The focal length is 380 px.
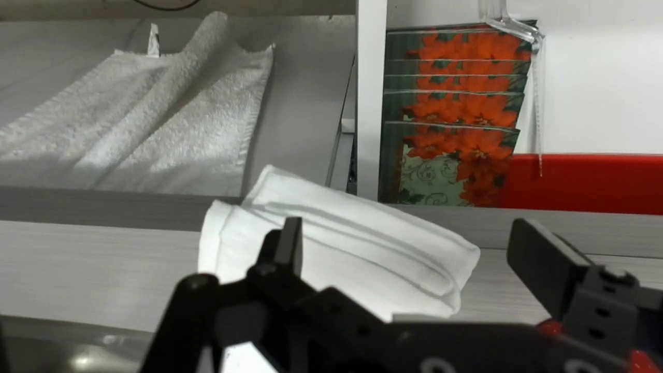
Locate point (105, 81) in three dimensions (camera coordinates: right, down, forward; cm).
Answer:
(-33.8, -15.7, 56.9)

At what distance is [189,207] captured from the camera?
260 mm

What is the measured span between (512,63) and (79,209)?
35.6cm

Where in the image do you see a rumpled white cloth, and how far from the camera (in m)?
[181, 109], 0.452 m

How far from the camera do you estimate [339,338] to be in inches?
3.25

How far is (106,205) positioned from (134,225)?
0.036m

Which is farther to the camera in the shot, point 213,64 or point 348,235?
point 213,64

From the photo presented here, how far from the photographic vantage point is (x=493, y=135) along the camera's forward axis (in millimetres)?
359

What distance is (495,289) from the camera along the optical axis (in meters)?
0.247

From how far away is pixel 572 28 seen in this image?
30.7 centimetres

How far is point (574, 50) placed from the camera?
1.040 feet

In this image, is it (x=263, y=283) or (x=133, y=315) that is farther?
(x=133, y=315)

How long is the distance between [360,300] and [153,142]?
263 mm

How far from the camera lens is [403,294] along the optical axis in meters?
0.232

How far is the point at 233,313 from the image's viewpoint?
108 mm

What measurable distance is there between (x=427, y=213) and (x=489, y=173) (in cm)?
16.2

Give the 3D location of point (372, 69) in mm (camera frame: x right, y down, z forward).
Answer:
(27, -76, 249)

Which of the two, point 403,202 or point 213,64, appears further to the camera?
point 213,64
